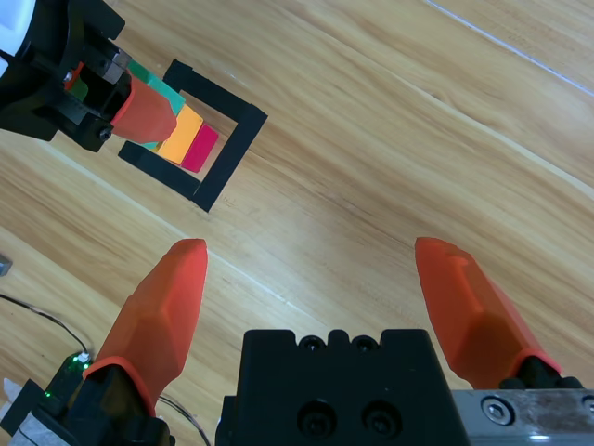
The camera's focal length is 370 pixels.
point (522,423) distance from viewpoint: 7.1 cm.
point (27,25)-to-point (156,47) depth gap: 20.5 cm.
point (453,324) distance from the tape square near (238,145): 25.8 cm.
